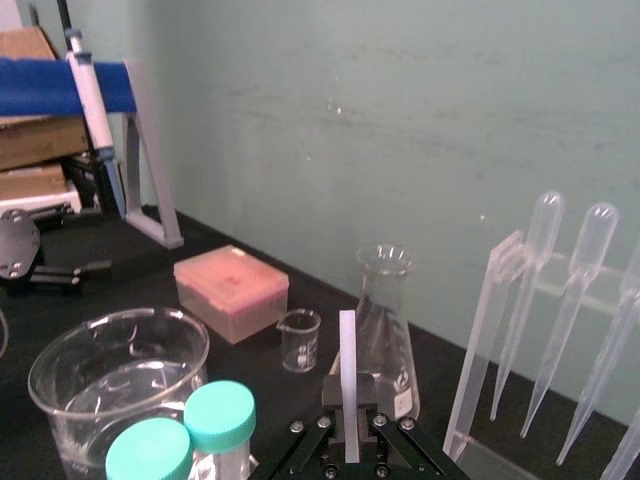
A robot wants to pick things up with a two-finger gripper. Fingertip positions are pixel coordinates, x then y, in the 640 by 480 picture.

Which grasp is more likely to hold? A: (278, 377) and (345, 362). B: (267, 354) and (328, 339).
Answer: B

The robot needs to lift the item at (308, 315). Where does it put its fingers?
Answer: [[266, 344], [329, 344]]

